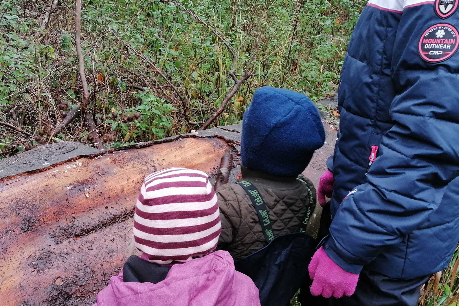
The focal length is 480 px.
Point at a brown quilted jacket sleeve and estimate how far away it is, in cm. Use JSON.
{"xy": [228, 214], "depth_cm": 117.3}
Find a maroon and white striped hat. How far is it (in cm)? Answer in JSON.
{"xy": [176, 216], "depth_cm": 95.6}
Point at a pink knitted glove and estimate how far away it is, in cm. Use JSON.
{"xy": [330, 277], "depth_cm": 105.7}
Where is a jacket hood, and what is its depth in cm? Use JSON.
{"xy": [177, 304], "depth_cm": 89.8}
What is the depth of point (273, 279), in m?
1.220
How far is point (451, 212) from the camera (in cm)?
105.9
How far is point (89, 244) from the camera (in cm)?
127.2
